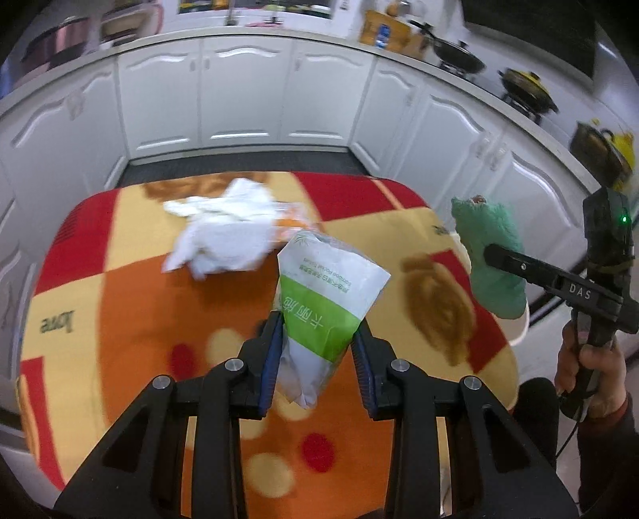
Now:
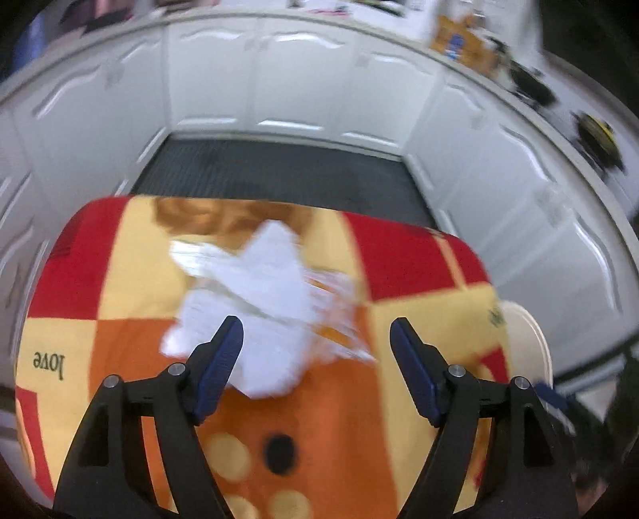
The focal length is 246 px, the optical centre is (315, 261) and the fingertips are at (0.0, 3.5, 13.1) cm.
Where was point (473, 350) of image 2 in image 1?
[424, 252]
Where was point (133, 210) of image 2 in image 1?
[126, 194]
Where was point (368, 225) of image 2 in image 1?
[313, 177]
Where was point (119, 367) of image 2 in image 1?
[127, 298]
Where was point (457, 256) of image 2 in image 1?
[393, 190]
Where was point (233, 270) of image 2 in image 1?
[215, 206]
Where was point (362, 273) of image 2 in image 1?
[312, 204]
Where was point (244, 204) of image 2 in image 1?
[215, 175]
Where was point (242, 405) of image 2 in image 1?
[234, 300]
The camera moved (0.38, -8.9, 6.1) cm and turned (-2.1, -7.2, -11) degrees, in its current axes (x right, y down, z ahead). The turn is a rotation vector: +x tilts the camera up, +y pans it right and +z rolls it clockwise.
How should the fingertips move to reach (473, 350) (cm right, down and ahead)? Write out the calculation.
Match in image 1: (424, 252)
Lens distortion: too large to triangulate
Estimated depth: about 21.3 cm
Right of the camera: about 16.9 cm
Down from the camera: about 9.6 cm
From the fingertips = (right, down, depth) - fingertips = (16.9, 9.6, 21.3) - (0.0, 3.5, 13.1) = (16.9, 6.1, 8.2) cm
Is that point where the fingertips would close? no
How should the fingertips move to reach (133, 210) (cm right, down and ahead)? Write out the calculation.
Match in image 1: (126, 194)
Lens distortion: too large to triangulate
Estimated depth: about 21.9 cm
Right of the camera: about -20.8 cm
Down from the camera: about -5.8 cm
From the fingertips = (right, down, depth) - fingertips = (-20.8, -5.8, 21.9) - (0.0, 3.5, 13.1) = (-20.8, -9.3, 8.8) cm
Is that point where the fingertips would close? no
